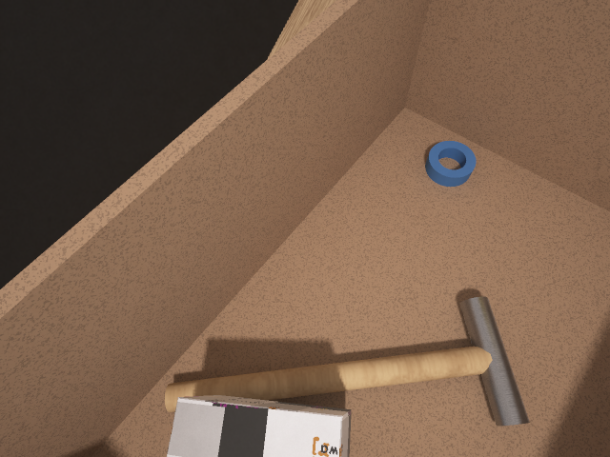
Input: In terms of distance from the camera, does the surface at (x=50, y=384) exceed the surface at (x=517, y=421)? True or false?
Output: false
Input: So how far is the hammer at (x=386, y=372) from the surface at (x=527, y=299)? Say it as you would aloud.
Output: seventeen centimetres
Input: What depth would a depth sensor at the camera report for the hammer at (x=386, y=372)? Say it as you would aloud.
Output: thirty-five centimetres
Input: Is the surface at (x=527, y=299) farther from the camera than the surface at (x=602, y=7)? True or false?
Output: true
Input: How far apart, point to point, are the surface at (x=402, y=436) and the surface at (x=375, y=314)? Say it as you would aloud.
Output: eleven centimetres
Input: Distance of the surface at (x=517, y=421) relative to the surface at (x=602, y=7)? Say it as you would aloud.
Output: thirty-four centimetres
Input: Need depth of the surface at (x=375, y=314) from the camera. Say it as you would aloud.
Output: forty centimetres
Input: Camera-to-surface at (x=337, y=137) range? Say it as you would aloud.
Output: forty centimetres
